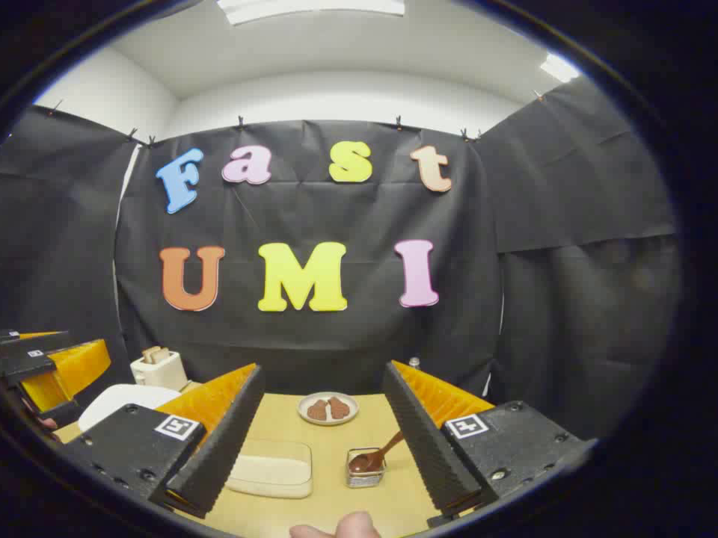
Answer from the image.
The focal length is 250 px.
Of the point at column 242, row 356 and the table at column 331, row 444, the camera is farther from the point at column 242, row 356.
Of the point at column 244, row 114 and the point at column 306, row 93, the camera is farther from the point at column 306, row 93.
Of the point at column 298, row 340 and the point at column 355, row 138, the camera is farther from the point at column 355, row 138.
